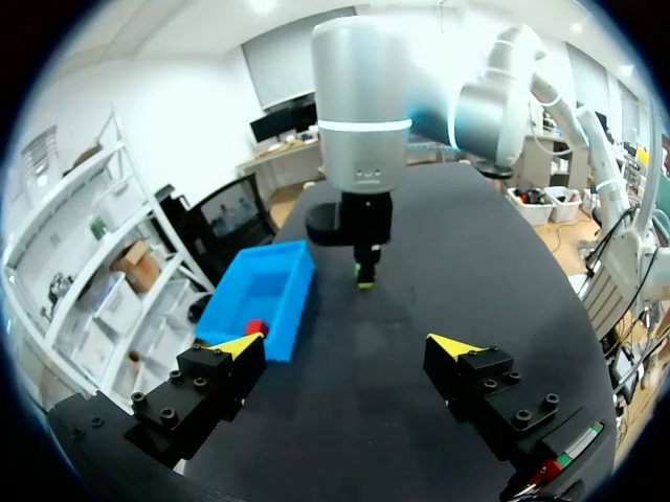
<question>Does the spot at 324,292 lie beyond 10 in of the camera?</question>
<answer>yep</answer>
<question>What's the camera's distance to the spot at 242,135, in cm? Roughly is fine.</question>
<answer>~239 cm</answer>
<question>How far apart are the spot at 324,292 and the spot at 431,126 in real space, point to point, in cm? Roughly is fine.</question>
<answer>~33 cm</answer>
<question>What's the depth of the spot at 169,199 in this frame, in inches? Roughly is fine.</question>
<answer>~52 in</answer>
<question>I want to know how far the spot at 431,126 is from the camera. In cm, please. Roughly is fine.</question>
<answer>~19 cm</answer>
